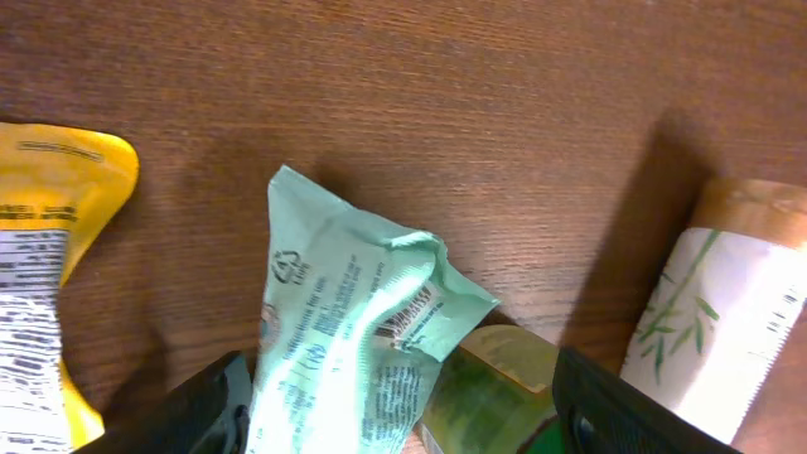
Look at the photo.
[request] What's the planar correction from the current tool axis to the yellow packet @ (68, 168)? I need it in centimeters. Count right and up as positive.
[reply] [-9.3, 3.8]
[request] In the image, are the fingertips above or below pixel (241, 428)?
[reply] above
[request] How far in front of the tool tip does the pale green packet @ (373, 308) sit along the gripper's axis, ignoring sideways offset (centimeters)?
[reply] 2.3
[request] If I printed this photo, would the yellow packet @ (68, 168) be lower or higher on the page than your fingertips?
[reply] higher
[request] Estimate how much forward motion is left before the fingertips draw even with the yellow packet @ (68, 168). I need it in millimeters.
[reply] 37
